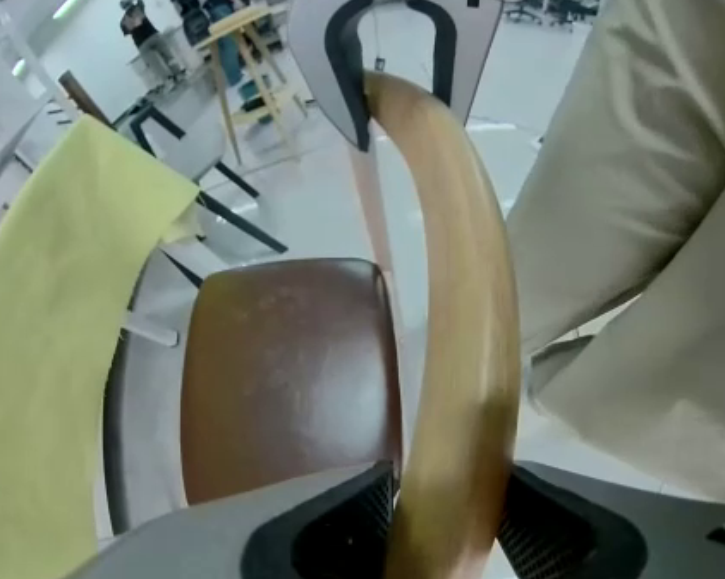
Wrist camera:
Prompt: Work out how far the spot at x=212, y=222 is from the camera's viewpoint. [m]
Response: Depth: 1.374 m.

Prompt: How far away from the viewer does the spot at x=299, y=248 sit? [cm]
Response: It's 109.9 cm away.

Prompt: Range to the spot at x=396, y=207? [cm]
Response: Looks like 110.6 cm.

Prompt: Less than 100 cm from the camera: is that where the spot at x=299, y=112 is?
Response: no

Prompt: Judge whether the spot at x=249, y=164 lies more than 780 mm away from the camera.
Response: yes

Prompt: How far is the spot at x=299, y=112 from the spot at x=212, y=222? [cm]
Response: Somewhere around 101.1 cm.

